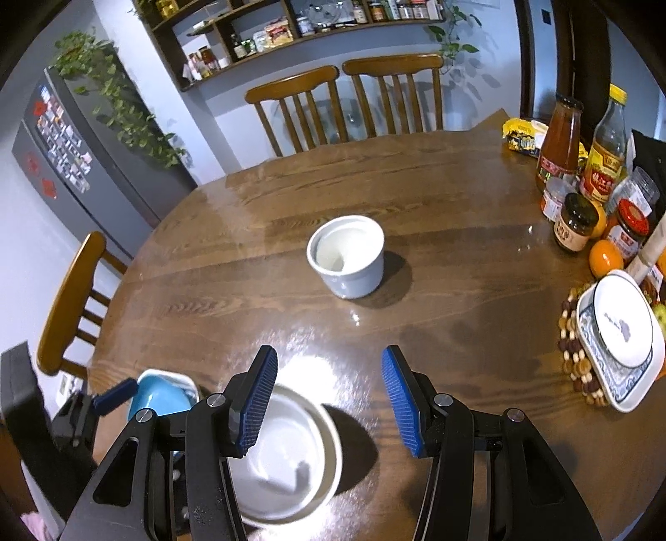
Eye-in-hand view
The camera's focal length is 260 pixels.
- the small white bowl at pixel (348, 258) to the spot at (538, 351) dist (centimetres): 25
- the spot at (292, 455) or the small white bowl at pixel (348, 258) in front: spot at (292, 455)
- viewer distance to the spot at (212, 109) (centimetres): 109
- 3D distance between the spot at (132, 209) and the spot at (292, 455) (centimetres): 131
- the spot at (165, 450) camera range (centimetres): 6
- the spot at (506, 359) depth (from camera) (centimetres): 21
